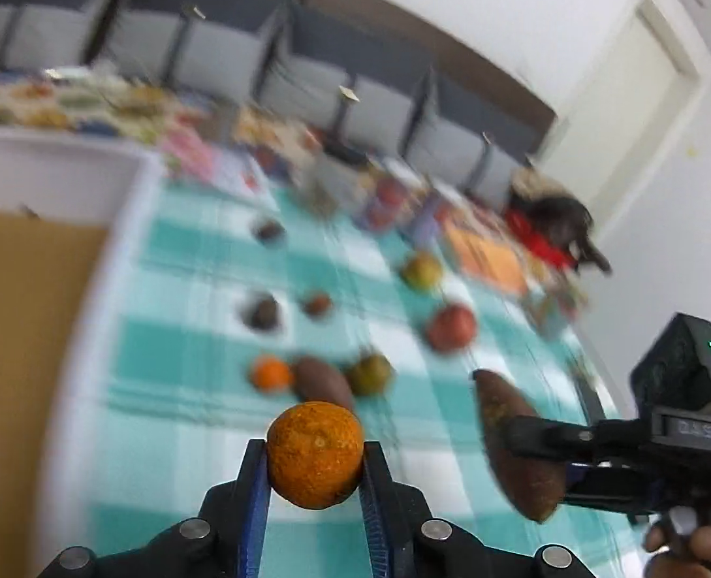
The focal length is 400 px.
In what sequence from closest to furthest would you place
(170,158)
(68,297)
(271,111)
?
(68,297), (170,158), (271,111)

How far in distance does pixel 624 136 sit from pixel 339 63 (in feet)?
6.668

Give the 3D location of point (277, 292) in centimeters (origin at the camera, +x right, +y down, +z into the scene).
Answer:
(-8.9, 0.4, 45.6)

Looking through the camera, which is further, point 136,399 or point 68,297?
point 68,297

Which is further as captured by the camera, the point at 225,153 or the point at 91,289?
the point at 225,153

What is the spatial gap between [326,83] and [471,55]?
0.692 m

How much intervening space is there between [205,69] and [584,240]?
5.202ft

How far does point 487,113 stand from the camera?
1.511 metres

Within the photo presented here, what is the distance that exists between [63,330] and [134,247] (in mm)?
112

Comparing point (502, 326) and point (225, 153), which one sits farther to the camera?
point (502, 326)

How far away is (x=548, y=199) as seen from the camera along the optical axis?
1544mm

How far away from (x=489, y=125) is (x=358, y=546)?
1.635m

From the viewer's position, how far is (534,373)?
2.021ft

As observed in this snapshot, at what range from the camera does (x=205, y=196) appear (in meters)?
0.545

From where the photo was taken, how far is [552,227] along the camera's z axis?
4.921 ft

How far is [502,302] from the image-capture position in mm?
753

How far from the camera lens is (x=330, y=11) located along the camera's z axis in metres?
1.242

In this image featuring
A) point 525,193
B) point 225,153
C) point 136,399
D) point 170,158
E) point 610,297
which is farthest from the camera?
point 610,297

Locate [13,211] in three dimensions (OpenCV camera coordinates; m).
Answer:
(-0.389, -0.110, 0.339)

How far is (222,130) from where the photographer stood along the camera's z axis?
0.981 meters

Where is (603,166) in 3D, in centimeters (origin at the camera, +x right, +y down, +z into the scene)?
(164.6, -86.0, 222.9)

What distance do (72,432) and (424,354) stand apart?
0.421 m

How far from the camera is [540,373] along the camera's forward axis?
24.71 inches
